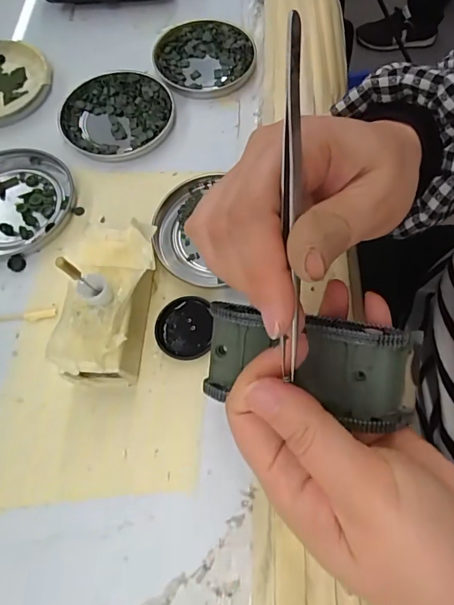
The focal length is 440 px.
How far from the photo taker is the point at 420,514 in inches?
6.13

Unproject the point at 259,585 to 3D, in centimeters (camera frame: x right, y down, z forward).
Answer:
(1.9, 12.8, 23.0)

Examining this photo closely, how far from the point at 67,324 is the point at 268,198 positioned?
0.469ft

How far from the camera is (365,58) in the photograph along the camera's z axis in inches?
52.52

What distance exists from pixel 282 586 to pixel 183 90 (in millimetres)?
313

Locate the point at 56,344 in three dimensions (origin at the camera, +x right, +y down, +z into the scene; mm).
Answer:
(-79, 17, 236)

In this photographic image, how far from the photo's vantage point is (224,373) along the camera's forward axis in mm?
218

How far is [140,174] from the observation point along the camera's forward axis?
308mm

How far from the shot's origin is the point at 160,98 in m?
0.316

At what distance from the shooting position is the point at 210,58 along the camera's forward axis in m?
0.336

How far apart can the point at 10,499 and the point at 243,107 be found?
275mm

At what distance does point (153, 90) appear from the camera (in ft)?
1.047

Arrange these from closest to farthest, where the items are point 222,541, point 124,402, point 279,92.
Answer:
point 222,541 → point 124,402 → point 279,92

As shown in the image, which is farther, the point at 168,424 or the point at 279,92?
the point at 279,92

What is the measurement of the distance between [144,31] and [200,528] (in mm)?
359

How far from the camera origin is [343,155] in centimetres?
15.9

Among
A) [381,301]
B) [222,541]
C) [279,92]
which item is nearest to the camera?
[381,301]

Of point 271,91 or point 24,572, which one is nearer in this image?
point 24,572

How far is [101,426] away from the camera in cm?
26.2

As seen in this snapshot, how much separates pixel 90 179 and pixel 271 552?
24.6 centimetres

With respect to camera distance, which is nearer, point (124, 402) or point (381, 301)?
point (381, 301)

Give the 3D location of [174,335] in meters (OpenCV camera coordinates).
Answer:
(-0.028, 0.016, 0.271)

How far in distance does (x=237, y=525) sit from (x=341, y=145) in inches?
7.48
